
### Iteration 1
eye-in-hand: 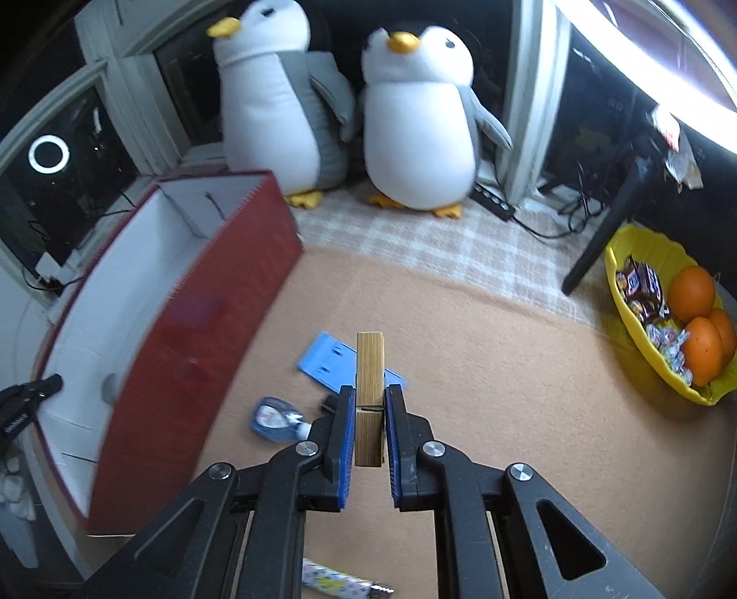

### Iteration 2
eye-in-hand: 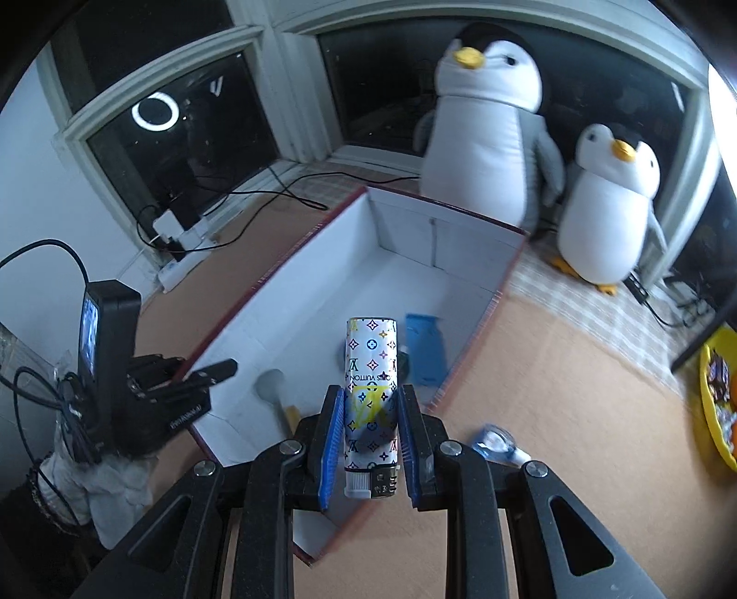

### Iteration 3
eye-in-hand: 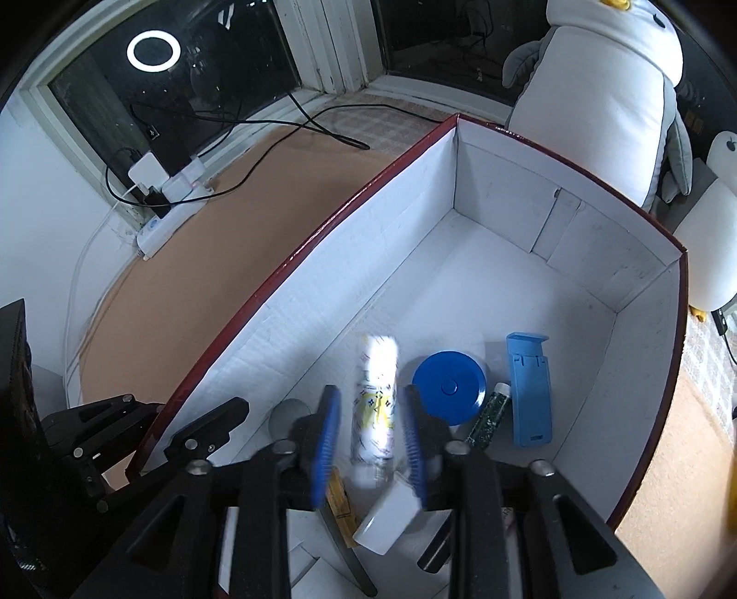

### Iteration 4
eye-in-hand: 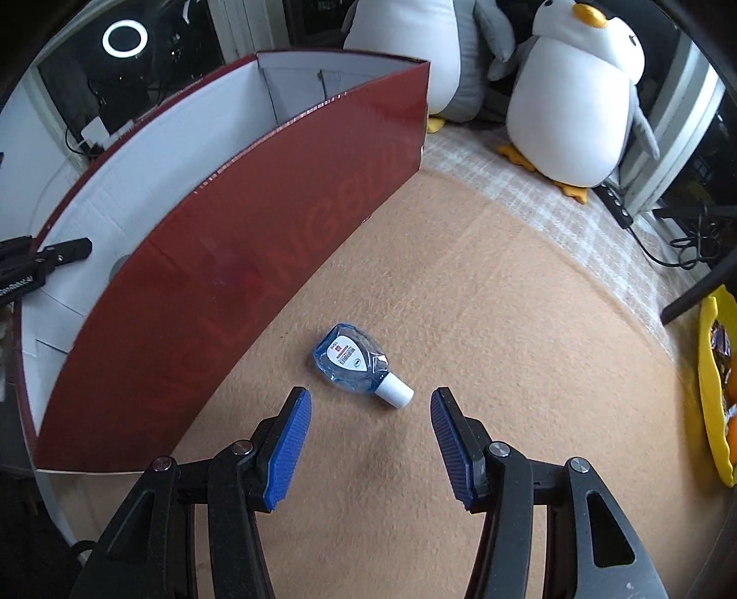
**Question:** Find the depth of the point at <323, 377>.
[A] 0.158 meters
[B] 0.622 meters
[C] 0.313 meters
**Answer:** A

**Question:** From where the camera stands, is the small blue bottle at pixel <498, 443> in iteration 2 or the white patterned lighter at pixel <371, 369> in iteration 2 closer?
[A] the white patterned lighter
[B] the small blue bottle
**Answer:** A

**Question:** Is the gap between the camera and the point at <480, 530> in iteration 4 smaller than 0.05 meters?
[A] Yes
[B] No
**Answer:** B

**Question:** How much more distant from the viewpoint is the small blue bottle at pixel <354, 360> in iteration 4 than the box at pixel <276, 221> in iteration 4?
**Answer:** 0.021 meters

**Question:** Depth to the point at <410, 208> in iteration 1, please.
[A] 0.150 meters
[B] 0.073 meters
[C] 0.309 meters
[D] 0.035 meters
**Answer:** C

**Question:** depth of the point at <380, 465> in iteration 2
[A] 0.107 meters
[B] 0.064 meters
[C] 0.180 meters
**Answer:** A

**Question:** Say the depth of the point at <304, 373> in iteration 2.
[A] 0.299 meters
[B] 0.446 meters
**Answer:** A

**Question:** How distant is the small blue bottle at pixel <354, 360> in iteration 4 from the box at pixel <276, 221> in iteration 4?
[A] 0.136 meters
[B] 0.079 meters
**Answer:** B

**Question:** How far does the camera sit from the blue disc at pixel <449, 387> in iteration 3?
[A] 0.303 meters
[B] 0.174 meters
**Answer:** B

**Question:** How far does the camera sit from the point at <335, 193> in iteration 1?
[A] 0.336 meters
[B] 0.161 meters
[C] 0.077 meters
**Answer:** A

